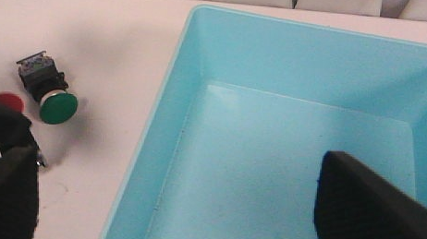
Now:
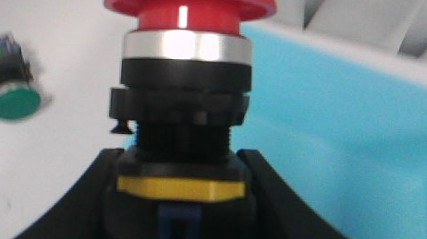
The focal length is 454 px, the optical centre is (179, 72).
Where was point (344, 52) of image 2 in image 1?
[332, 21]
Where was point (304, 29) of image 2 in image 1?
[293, 8]
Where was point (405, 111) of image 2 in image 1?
[380, 61]
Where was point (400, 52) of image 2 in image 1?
[383, 13]
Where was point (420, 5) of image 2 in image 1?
out of view
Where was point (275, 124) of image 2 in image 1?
[277, 92]
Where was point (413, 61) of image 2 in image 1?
[395, 19]
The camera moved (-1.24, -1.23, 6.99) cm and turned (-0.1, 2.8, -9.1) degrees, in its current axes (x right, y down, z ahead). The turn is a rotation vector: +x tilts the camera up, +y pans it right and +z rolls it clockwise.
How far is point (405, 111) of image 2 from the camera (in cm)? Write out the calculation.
Same point in image 1: (380, 61)
Lens distortion: small
Corrected for the turn = (380, 61) rotated by (0.1, -2.8, 9.1) degrees = (353, 90)
Disparity in x = 353 - 405 = -52 px
Pixels from centre = 353 - 179 = 174 px
Depth = (focal length × move right - pixels from centre × move ahead) / disparity = (454 × (-1.24) - 174 × 6.99) / (-52) = (-562.96 - 1216.26) / (-52) = -1779.22 / (-52) = 34.2 cm
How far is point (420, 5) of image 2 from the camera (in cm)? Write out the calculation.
Same point in image 1: out of view, so can't triangulate
Estimated depth ≈ 41.9 cm
